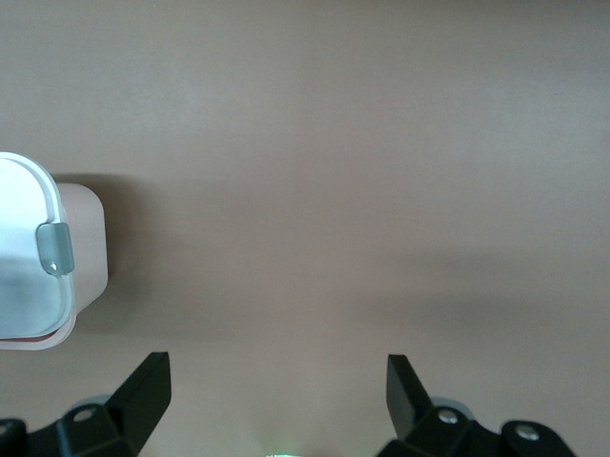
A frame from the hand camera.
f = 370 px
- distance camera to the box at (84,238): 52 cm
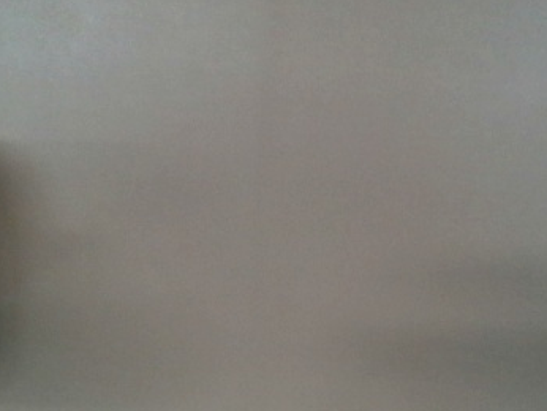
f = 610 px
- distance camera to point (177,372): 63 cm
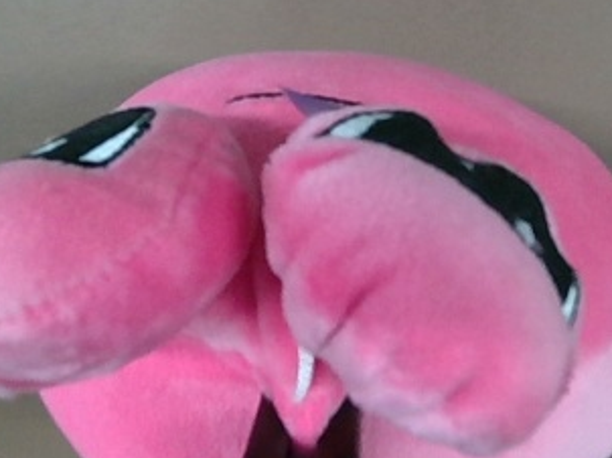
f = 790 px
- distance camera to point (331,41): 30 cm
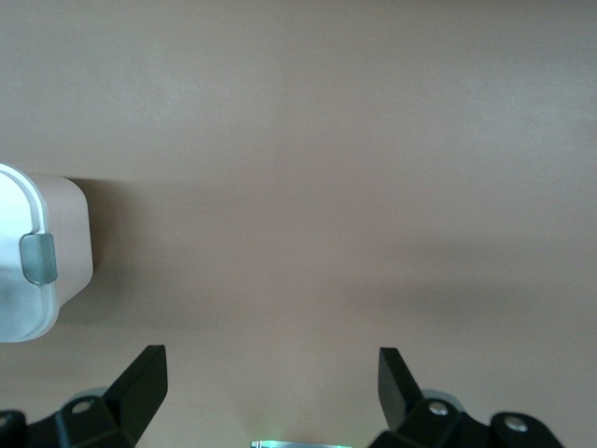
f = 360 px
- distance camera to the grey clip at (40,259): 44 cm
